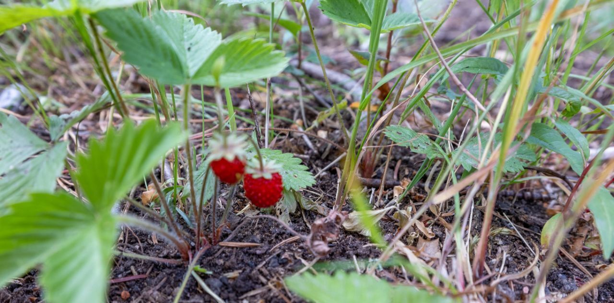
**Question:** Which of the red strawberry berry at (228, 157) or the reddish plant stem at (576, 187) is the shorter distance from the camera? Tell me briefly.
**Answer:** The red strawberry berry, by the look of it.

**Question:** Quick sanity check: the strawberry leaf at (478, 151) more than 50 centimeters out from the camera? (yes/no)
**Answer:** no

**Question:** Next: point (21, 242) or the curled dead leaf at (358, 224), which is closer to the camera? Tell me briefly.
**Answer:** Going with point (21, 242).

